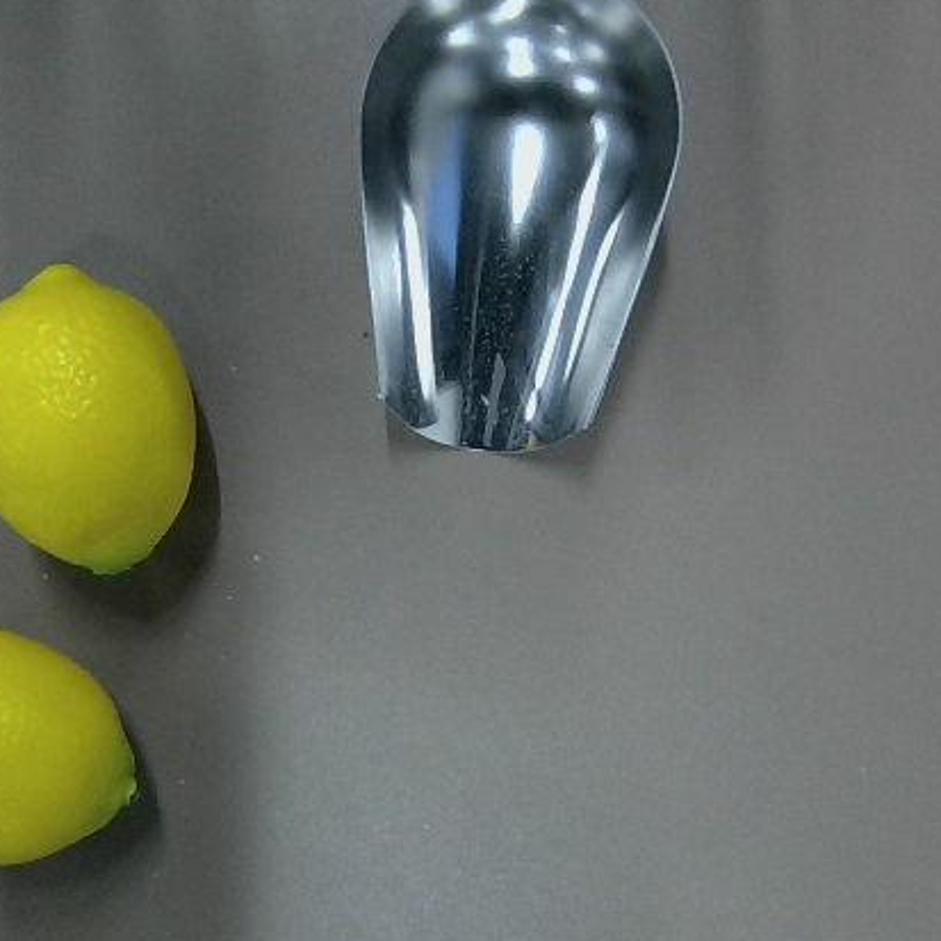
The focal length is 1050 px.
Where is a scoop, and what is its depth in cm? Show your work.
Position in the image: (522, 203)
Endpoints: (361, 191), (671, 191)
Apparent size = 671 - 361 = 310 px
Actual size ≈ 9.6 cm
Depth = focal length × actual size / apparent size = 1050 × 9.6 / 310 = 32.5 cm
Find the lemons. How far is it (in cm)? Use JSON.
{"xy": [78, 413], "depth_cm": 29.5}
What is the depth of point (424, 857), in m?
0.365
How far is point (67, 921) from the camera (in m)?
0.363
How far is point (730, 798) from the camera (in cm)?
36.8
